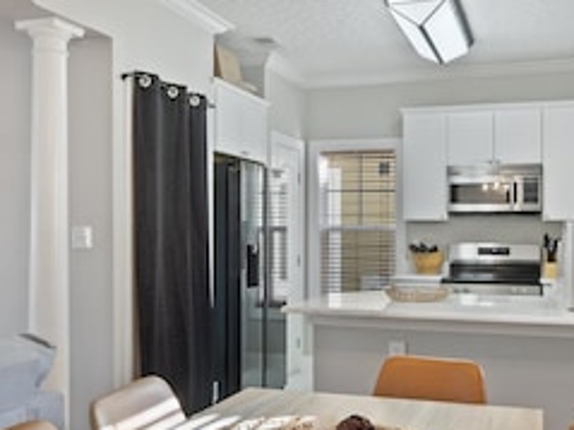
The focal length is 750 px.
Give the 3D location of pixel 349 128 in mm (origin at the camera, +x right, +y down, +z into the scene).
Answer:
(537, -721, 6483)

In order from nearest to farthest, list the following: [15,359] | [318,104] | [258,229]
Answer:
1. [15,359]
2. [258,229]
3. [318,104]

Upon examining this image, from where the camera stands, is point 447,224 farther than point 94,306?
Yes

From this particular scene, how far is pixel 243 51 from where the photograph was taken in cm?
569

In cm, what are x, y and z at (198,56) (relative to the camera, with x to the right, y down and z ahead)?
(-55, -98, 482)

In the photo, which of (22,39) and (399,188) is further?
(399,188)

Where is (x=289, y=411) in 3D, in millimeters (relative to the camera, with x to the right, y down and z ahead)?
(7, 540, 2006)

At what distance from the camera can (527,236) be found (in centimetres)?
592

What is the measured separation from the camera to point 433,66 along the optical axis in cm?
603

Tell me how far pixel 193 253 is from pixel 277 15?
1.57 meters

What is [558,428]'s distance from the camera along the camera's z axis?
326 centimetres

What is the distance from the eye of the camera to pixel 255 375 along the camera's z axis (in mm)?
5350

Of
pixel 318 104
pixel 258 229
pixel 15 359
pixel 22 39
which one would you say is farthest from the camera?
pixel 318 104

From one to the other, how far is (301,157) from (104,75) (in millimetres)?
2748

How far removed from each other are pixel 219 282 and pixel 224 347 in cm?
44

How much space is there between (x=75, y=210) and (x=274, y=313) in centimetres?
215

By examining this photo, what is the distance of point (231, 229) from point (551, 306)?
2216 mm

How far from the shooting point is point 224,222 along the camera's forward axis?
4.99m

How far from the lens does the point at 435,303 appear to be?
3766 millimetres

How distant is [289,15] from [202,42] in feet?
1.89

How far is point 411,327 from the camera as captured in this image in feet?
11.4

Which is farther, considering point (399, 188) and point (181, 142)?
point (399, 188)

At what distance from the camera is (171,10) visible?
4.51 meters
